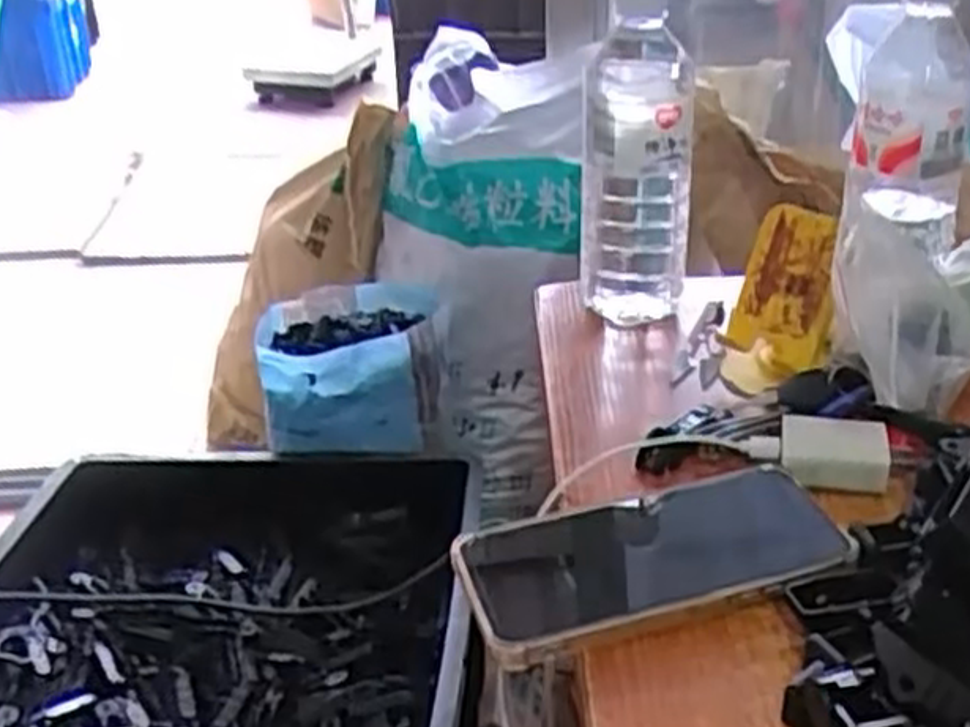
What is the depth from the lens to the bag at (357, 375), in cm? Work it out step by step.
Opposite edges: (256, 367), (441, 367)
Physical span parallel to the image plane ≈ 19.8 cm
Span in pixels = 441 - 256 = 185 px
Focal length ≈ 1110 px
Depth = focal length * physical span / span in pixels = 1110 * 19.8 / 185 = 118.8 cm
